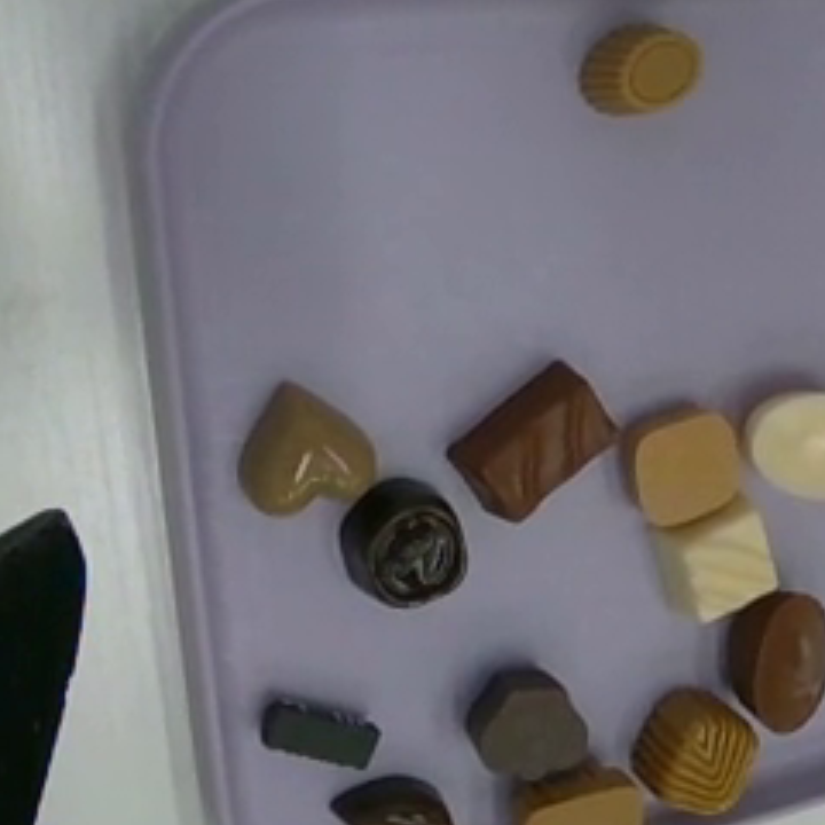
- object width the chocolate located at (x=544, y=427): 1in
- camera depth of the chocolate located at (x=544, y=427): 12in
